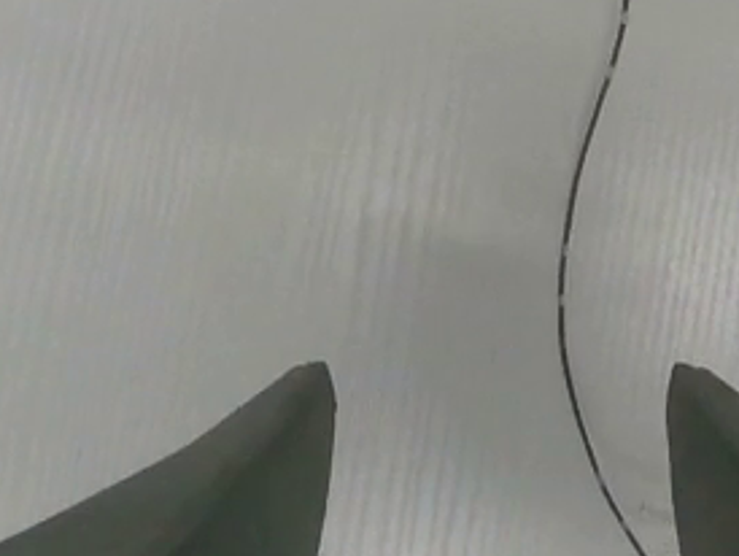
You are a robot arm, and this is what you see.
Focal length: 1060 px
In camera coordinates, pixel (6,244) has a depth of 0.313 metres.
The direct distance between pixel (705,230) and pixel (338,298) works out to 0.106 metres.
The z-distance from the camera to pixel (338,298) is 0.304 metres.
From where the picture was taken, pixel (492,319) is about 0.299 metres away.
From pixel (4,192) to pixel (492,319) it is 0.142 metres.
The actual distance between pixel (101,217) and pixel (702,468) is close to 0.222 metres.
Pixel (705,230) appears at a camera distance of 0.292 metres.
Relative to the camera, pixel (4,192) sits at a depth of 0.312 metres.
